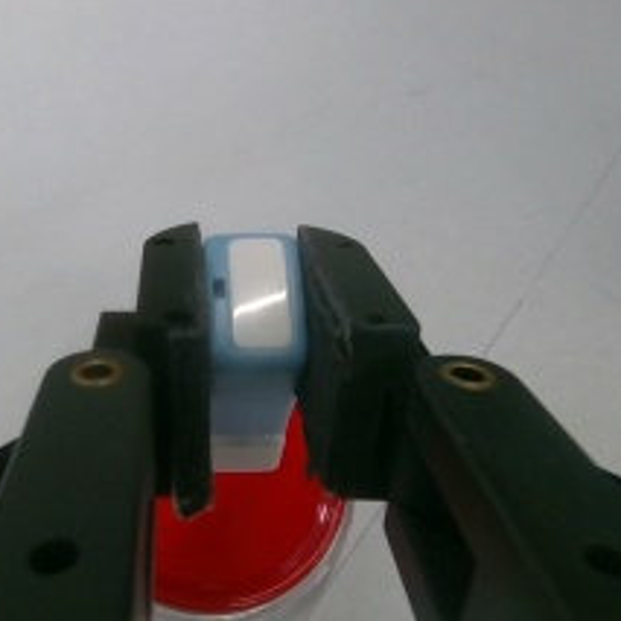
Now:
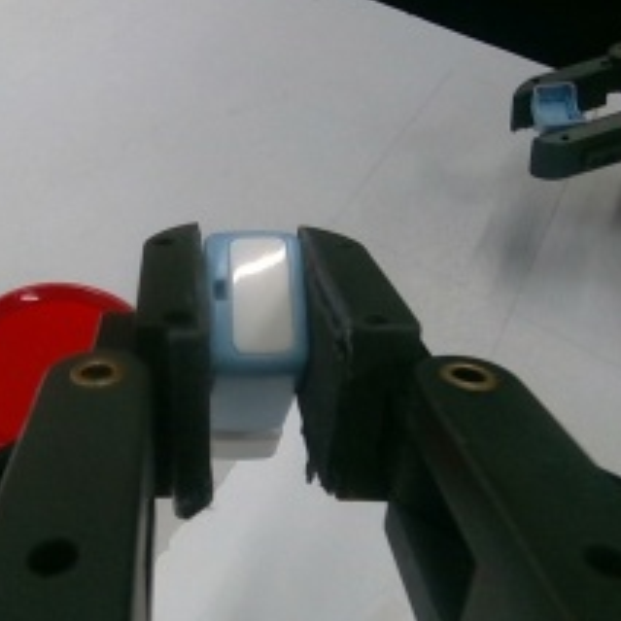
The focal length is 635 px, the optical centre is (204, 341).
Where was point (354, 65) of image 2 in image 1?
[567, 33]
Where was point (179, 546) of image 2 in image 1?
out of view
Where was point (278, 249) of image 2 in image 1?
moved
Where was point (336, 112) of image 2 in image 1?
[548, 99]
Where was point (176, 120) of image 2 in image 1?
[346, 101]
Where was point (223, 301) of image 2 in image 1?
moved
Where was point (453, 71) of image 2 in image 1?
out of view
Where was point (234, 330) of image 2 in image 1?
moved
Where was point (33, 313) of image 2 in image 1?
hidden
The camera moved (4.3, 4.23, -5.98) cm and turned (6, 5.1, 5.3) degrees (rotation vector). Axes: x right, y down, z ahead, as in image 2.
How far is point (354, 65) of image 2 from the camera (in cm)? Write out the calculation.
Same point in image 1: (567, 33)
Lens distortion: small
Without the rotation = (567, 33) rotated by (-6, -5.1, -5.3) degrees = (458, 96)
Parallax in x = 458 - 354 = 104 px
Pixels from centre = 458 - 204 = 254 px
Depth = (focal length · move right - pixels from centre · move ahead) / parallax = (635 · 4.3 - 254 · (-5.98)) / 104 = (2730.5 - (-1518.92)) / 104 = 4249.42 / 104 = 40.9 cm
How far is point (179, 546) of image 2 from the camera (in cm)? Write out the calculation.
Same point in image 1: out of view, so can't triangulate
Depth ≈ 20.5 cm
